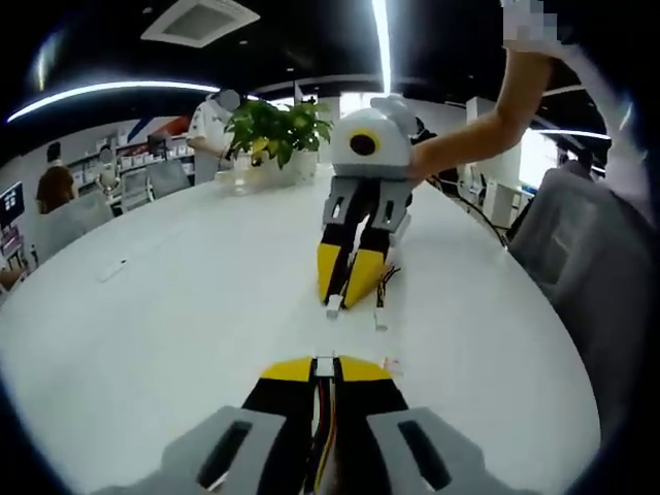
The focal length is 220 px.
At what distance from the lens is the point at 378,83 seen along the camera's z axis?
418.6cm

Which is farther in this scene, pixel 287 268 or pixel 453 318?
pixel 287 268

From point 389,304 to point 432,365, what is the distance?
67mm

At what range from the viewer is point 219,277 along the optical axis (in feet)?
0.68

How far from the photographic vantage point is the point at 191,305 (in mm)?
166

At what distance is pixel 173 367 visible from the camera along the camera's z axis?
106mm

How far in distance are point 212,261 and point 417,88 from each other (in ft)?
19.45

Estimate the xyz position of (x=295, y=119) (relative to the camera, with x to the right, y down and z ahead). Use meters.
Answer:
(-0.102, -0.420, 0.569)

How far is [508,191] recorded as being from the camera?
257.9 centimetres

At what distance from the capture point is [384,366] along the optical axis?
12.0 centimetres

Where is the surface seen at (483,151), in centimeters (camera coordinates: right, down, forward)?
(23.7, -16.1, 24.4)

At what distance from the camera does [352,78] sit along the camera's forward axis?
155.51 inches

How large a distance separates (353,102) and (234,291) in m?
6.09

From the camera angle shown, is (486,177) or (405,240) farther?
(486,177)

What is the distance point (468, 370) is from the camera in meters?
0.11

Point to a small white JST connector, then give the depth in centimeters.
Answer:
(325,365), 11.2 centimeters

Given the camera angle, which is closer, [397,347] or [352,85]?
[397,347]

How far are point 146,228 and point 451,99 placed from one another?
630.8 centimetres
